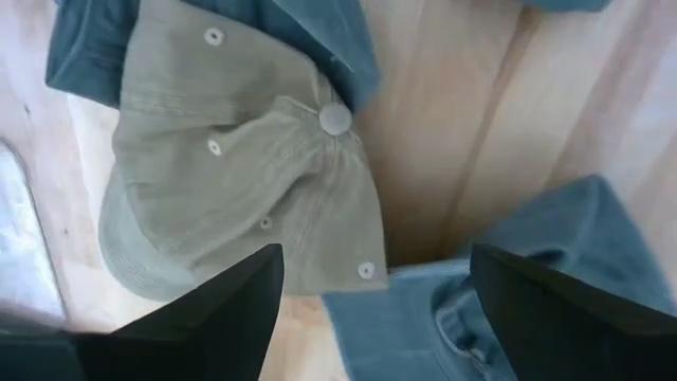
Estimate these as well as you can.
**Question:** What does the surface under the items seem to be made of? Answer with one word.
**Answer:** Wood

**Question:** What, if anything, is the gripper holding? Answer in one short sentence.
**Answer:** The gripper's fingers are apart and it isn't holding anything.

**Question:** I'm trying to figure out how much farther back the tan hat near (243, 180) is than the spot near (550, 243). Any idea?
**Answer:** By about 3.5 centimetres.

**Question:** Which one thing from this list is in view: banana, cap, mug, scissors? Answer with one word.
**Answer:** Cap

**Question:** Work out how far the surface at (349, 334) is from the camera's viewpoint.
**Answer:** Roughly 26.3 centimetres from the viewpoint.

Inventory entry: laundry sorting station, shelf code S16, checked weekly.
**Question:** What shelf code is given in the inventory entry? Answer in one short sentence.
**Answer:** The shelf code is S16.

